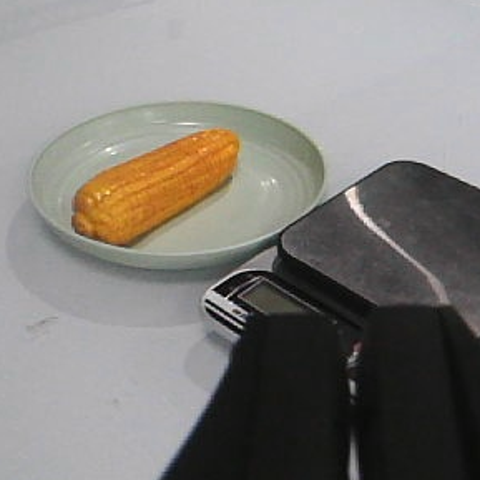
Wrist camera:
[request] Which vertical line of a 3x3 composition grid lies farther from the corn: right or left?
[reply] right
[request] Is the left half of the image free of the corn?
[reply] no
